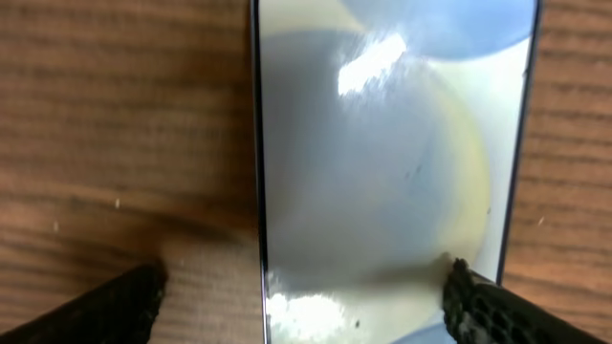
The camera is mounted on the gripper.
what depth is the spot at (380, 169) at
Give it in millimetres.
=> 87 mm
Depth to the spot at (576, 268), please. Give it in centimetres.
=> 10.8 cm
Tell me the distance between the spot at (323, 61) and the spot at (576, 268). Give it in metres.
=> 0.114 m
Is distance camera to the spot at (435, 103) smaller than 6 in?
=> yes
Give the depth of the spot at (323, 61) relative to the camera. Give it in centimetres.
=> 7.9 cm
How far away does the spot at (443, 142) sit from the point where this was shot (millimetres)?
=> 86 mm
